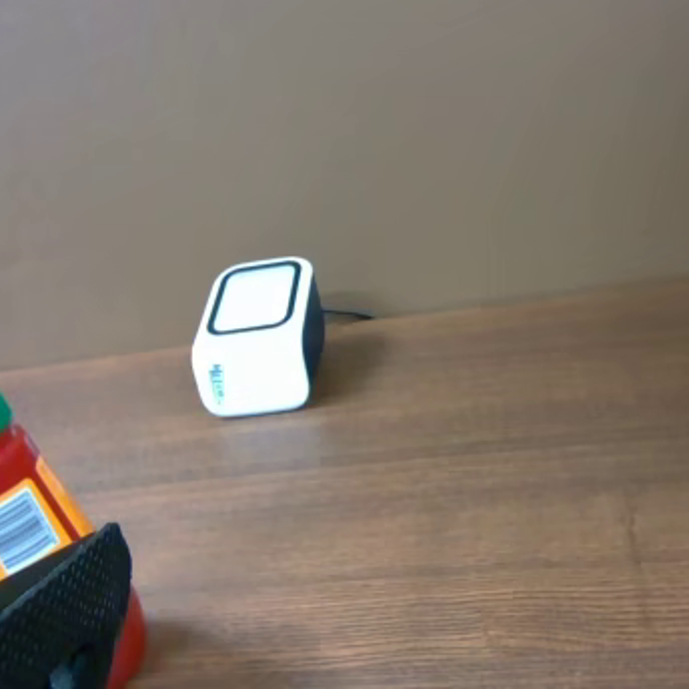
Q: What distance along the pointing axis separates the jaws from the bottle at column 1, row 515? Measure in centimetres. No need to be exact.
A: Around 13 centimetres to go.
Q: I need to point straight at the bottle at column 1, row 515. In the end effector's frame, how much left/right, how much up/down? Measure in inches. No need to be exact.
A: The gripper should go 7 inches left and 4 inches down.
